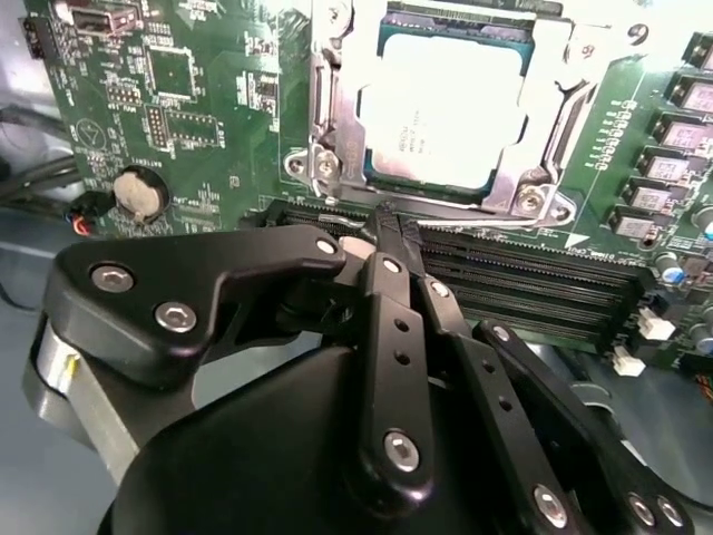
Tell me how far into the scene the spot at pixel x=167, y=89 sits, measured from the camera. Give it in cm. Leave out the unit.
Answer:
15.4
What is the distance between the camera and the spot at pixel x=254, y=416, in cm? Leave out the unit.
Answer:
6.6
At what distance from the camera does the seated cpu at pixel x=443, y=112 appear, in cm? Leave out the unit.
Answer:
13.2
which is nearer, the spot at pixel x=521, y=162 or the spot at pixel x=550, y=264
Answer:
spot at pixel x=521, y=162
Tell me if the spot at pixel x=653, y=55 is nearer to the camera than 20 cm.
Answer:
yes
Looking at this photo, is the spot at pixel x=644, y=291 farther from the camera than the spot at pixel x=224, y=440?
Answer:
yes
